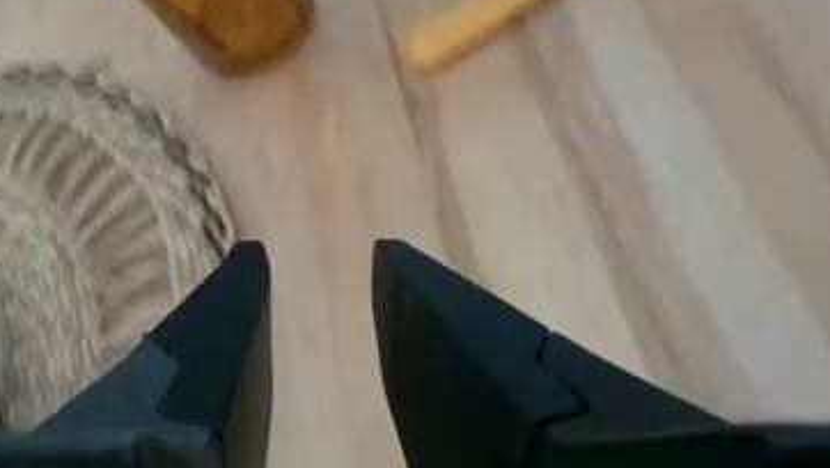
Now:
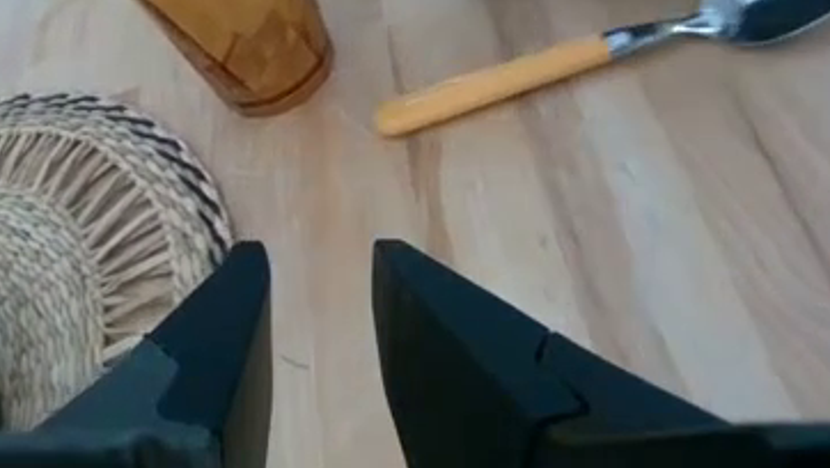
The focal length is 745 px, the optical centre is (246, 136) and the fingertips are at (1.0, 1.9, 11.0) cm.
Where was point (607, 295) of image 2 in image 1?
[632, 245]
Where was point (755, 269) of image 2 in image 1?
[783, 215]
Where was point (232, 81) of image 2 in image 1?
[211, 41]
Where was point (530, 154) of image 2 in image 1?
[535, 94]
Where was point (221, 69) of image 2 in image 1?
[198, 30]
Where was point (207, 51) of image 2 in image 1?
[182, 10]
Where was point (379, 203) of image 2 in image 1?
[381, 163]
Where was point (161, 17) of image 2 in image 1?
out of view
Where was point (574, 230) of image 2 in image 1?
[591, 178]
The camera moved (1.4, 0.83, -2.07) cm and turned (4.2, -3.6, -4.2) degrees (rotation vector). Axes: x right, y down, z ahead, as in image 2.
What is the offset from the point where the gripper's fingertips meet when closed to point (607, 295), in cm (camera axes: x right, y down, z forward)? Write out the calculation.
Match in image 1: (632, 245)
Lens distortion: small
Corrected for the turn = (632, 245) rotated by (-4.2, 3.6, 4.2) degrees = (688, 338)
Parallax in x = 688 − 607 = 81 px
Pixels from centre = 688 − 246 = 442 px
Depth = (focal length × move right − pixels from centre × move ahead) ÷ parallax = (745 × 1.4 − 442 × (-2.07)) ÷ 81 = (1043 − (-914.94)) ÷ 81 = 1957.94 ÷ 81 = 24.2 cm
Right of the camera = (x − centre x) × depth ÷ focal length = (607 − 246) × 24.2 ÷ 745 = 11.7 cm
Down from the camera = (y − centre y) × depth ÷ focal length = (295 − 136) × 24.2 ÷ 745 = 5.2 cm
Offset = (right, down, depth) − fingertips = (11.7, 5.2, 24.2) − (1.0, 1.9, 11.0) = (10.7, 3.3, 13.2) cm
Between the fingers? no
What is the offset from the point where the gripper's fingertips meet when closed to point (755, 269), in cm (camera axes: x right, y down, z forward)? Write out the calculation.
Match in image 1: (783, 215)
Lens distortion: small
Corrected for the turn = (783, 215) rotated by (-4.2, 3.6, 4.2) degrees = (855, 320)
Parallax in x = 855 − 755 = 100 px
Pixels from centre = 855 − 246 = 609 px
Depth = (focal length × move right − pixels from centre × move ahead) ÷ parallax = (745 × 1.4 − 609 × (-2.07)) ÷ 100 = (1043 − (-1260.63)) ÷ 100 = 2303.63 ÷ 100 = 23.0 cm
Right of the camera ≈ 15.9 cm
Down from the camera ≈ 4.2 cm
Offset = (right, down, depth) − fingertips = (15.9, 4.2, 23.0) − (1.0, 1.9, 11.0) = (14.9, 2.3, 12.0) cm
Between the fingers? no
